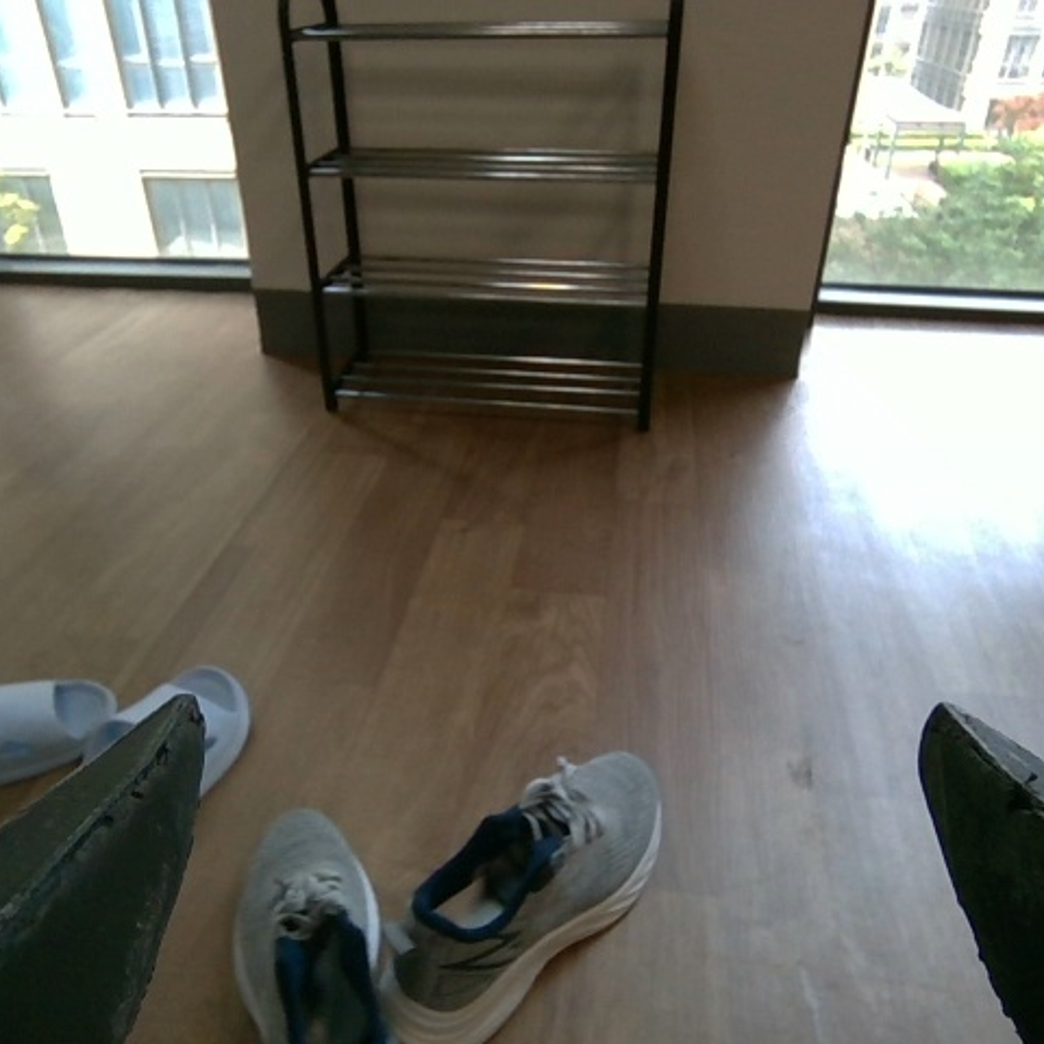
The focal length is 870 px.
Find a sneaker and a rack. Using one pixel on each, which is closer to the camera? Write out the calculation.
Sneaker: pixel (551, 868), depth: about 54.3 cm
Rack: pixel (401, 386), depth: about 132.3 cm
Depths: 54.3 < 132.3
Answer: sneaker
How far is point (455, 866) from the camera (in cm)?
54.7
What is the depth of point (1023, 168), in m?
1.65
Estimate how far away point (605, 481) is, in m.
1.10
